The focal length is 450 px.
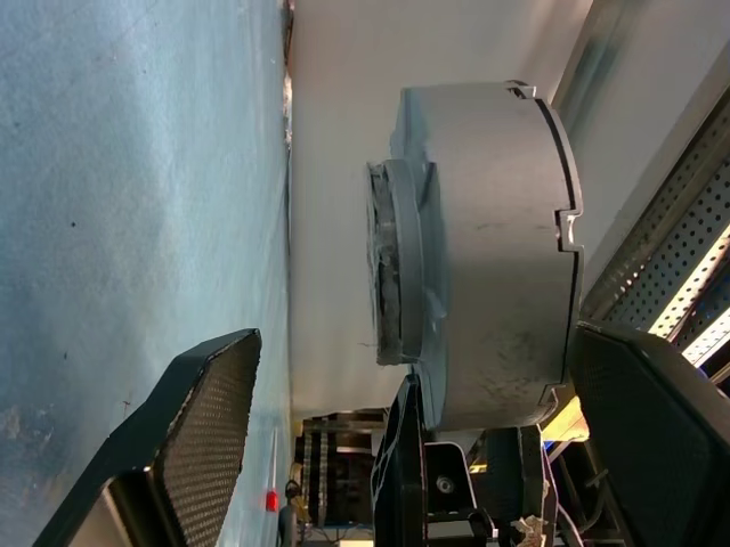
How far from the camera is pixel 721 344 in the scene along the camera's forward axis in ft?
2.669

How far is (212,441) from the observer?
77 millimetres

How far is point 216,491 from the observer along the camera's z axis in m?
0.079

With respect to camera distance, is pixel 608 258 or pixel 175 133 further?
pixel 608 258

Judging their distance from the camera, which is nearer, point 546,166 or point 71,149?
point 546,166

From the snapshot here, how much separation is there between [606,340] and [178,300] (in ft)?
0.596

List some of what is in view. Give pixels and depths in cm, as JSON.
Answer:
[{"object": "housing", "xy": [489, 239], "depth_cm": 8.8}]

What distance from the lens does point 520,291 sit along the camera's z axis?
8.9 centimetres

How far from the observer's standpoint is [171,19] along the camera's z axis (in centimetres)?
18.1

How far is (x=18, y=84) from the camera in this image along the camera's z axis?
9.4 centimetres

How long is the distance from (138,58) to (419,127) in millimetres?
112

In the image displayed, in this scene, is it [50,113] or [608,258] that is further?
[608,258]

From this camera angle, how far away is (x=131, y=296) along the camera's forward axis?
154 mm

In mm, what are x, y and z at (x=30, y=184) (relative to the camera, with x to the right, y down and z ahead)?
(-75, -21, 98)

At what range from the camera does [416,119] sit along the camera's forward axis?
0.338ft

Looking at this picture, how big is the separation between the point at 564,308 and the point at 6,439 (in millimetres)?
118

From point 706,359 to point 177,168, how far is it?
3.256ft

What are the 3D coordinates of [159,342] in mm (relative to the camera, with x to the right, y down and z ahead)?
(-85, 26, 182)
